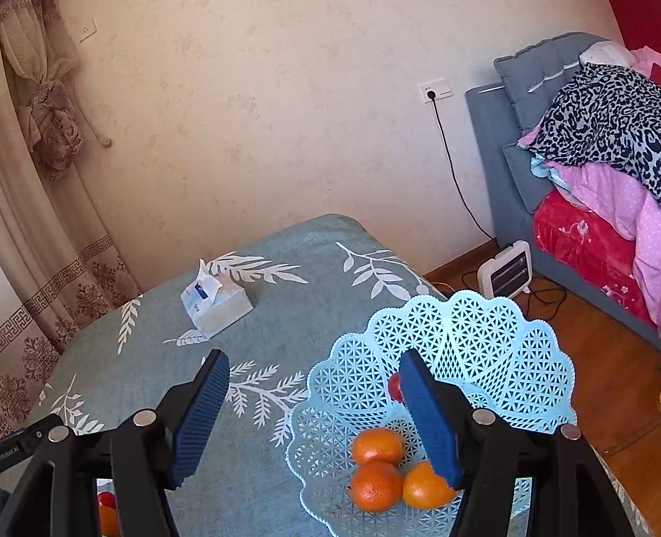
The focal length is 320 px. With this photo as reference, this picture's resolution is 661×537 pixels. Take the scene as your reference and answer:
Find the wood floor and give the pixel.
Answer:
(613, 401)

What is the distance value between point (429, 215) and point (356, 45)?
84.7 centimetres

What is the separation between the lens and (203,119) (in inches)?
41.81

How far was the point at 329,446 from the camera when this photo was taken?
0.232m

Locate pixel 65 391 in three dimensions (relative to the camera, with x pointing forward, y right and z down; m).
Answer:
(0.440, -0.532, 0.249)

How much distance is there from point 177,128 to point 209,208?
1.172 ft

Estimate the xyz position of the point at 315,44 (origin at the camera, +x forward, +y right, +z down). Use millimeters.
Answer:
(1055, -48, -907)

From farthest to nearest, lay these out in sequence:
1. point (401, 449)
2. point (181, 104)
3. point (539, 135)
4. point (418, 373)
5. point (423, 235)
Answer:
point (423, 235) → point (539, 135) → point (181, 104) → point (401, 449) → point (418, 373)

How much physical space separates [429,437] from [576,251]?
1.342 metres

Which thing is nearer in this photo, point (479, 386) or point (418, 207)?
point (479, 386)

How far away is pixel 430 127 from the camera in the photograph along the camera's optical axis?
4.264ft

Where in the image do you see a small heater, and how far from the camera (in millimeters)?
(505, 269), 1199 millimeters

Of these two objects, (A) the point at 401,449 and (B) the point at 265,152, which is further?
(B) the point at 265,152

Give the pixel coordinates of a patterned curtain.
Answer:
[31,107]

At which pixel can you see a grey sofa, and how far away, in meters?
(500, 142), 1.265 meters

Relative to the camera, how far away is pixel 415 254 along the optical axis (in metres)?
1.524

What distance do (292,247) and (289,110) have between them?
30.77 inches

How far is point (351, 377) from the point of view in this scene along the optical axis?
0.926 feet

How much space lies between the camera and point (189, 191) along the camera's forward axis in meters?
1.148

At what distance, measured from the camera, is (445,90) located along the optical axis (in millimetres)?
1248

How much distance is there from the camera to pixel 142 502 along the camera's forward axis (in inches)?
1.69
